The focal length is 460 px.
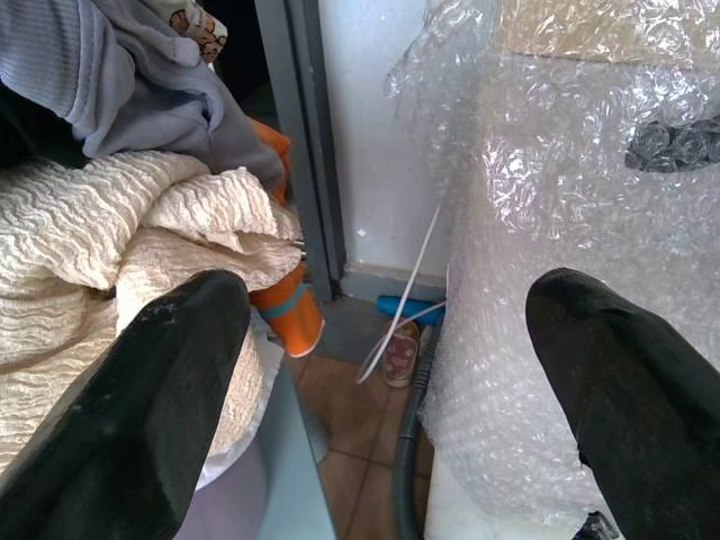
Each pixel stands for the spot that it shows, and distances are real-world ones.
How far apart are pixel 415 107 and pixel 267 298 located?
0.16 meters

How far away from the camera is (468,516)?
465 millimetres

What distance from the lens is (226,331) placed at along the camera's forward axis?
0.298 feet

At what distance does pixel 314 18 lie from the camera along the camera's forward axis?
676mm

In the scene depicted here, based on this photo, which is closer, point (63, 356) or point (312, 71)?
point (63, 356)

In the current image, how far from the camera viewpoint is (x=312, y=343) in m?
0.35

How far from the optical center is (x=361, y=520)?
775 mm

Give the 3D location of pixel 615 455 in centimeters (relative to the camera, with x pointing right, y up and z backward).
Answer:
(4.0, -2.9, -7.2)

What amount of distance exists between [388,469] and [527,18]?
0.79 meters

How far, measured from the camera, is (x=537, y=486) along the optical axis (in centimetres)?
28.1

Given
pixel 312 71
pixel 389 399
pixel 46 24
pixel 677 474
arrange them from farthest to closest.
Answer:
pixel 389 399 > pixel 312 71 > pixel 46 24 > pixel 677 474

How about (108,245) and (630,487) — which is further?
(108,245)

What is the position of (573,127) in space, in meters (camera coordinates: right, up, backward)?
(0.073, 0.052, -0.162)

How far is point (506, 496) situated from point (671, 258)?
20.1cm

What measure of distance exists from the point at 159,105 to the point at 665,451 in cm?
25.1

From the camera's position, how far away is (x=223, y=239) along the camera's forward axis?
0.19 m

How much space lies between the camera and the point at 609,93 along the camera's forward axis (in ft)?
0.50

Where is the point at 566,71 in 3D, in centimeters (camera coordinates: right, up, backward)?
(6.8, 6.8, -15.4)

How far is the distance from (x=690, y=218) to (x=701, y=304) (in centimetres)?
3.8

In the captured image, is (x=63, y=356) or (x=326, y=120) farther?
(x=326, y=120)

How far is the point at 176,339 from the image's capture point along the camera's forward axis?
0.07 meters

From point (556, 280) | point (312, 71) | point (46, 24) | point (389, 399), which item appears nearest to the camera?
point (556, 280)

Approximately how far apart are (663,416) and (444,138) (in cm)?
17.6
